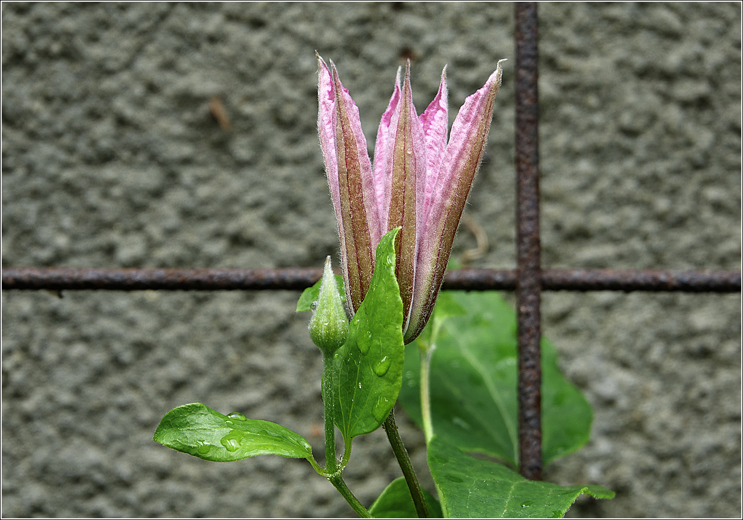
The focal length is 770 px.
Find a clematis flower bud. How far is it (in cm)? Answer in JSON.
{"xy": [402, 184], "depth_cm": 16.1}
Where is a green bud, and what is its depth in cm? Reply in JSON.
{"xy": [328, 316], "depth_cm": 15.1}
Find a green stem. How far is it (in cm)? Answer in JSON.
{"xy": [328, 415], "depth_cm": 15.7}
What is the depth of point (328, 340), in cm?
15.2
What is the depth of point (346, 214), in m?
0.165
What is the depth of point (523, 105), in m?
0.219
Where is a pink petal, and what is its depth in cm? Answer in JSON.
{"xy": [452, 198], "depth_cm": 16.4}
